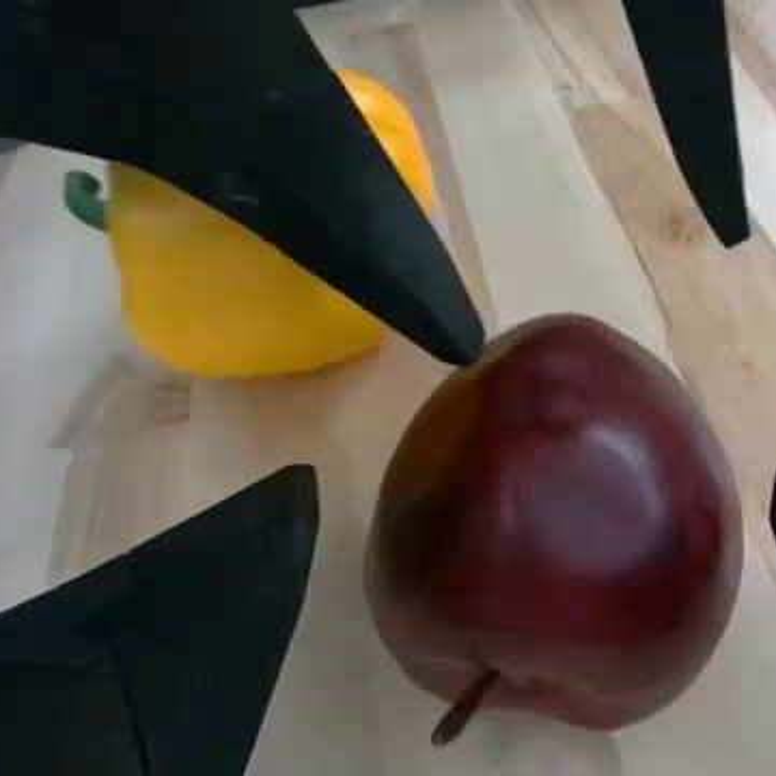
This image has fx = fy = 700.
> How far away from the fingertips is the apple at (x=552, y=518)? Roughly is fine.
Something like 1 cm.
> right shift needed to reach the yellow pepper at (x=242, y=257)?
nope
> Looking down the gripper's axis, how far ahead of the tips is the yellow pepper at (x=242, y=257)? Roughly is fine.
Still 6 cm.
